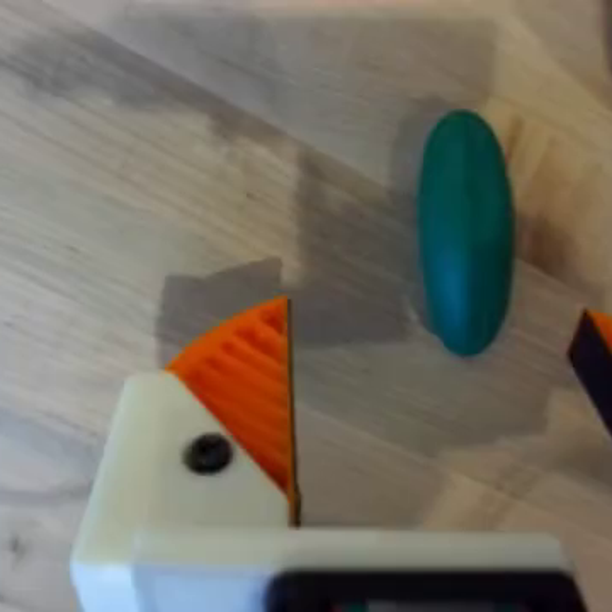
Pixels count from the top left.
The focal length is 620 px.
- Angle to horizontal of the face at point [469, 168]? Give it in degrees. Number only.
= 19
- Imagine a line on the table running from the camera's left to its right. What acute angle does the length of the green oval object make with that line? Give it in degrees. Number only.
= 84
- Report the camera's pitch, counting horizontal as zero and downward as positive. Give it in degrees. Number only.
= 74
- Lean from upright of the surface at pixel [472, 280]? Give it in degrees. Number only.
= 79
